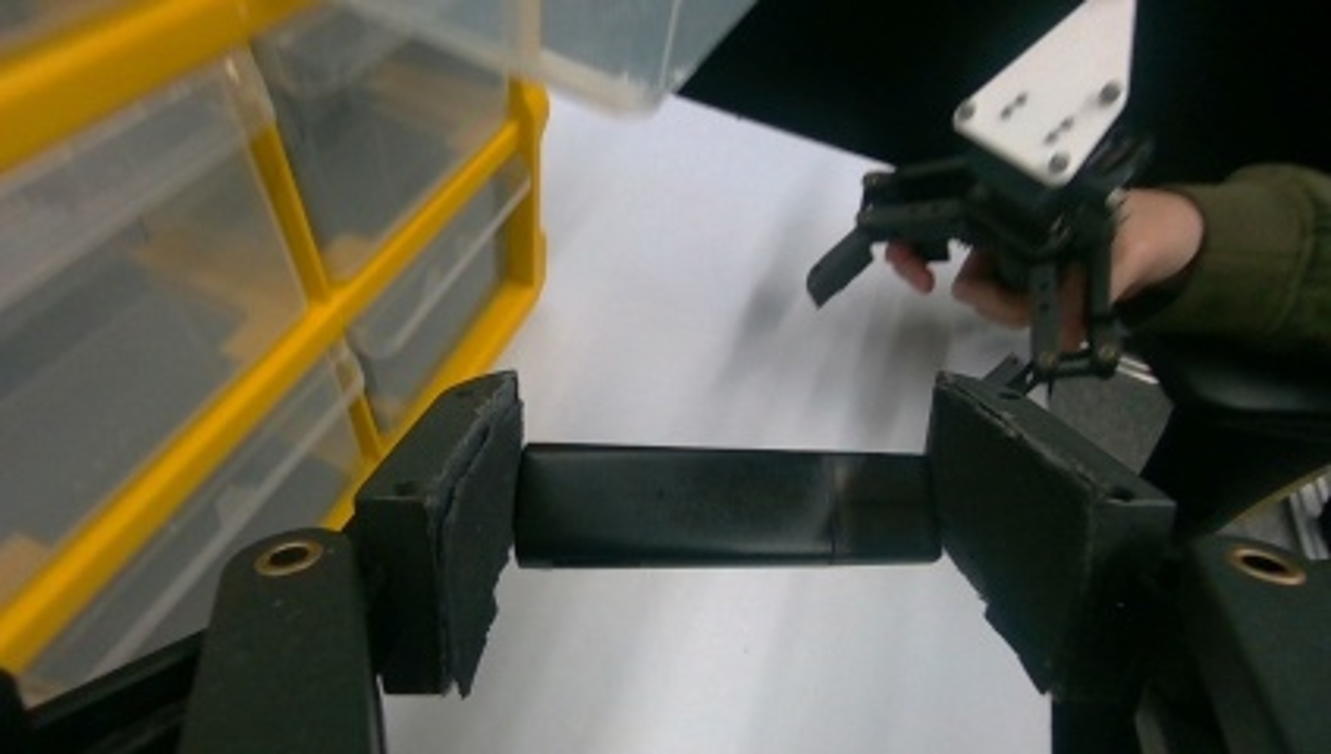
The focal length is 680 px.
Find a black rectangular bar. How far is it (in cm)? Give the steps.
Pixel: (707, 507)
Edge pixels: (516, 505), (933, 505)
Span in the image = 933 - 516 = 417 px
Actual span ≈ 5.2 cm
Depth = focal length * actual span / span in the image = 680 * 5.2 / 417 = 8.5 cm
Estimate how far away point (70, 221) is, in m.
0.12
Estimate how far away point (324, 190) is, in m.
0.19
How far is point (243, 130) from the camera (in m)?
0.15
